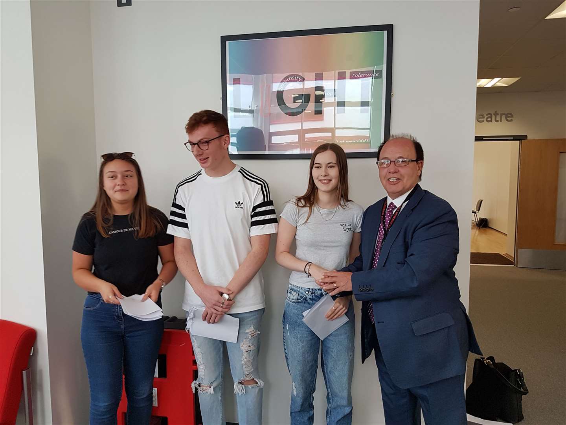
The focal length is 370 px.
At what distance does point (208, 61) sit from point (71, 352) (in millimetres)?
1995

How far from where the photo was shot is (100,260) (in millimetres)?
1823

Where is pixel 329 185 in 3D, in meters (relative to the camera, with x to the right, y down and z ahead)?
(0.23, -0.13, 1.82)

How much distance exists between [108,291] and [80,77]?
146cm

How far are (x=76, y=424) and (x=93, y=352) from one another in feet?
2.88

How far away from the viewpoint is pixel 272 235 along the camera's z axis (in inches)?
91.1

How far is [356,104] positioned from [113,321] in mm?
1783

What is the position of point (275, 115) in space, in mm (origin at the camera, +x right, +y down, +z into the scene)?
(-45, -600, 2293)

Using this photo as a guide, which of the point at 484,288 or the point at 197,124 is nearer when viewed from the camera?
the point at 197,124

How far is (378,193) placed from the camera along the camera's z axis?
2.24 meters

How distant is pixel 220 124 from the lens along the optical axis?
6.05 feet

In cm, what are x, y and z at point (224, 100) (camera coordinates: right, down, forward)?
(-37, -71, 233)

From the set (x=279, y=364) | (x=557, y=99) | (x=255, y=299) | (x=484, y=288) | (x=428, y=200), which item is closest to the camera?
(x=428, y=200)

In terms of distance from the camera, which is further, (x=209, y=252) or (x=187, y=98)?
(x=187, y=98)

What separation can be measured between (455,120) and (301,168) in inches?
36.8

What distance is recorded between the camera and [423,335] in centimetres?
154

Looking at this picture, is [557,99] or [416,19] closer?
[416,19]

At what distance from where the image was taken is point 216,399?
1.94 m

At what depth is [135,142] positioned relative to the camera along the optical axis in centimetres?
247

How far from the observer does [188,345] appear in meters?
2.12

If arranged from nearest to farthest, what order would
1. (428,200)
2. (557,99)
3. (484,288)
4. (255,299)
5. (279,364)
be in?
1. (428,200)
2. (255,299)
3. (279,364)
4. (484,288)
5. (557,99)

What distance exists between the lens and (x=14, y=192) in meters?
2.04

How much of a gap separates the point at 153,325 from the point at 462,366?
1.47 m
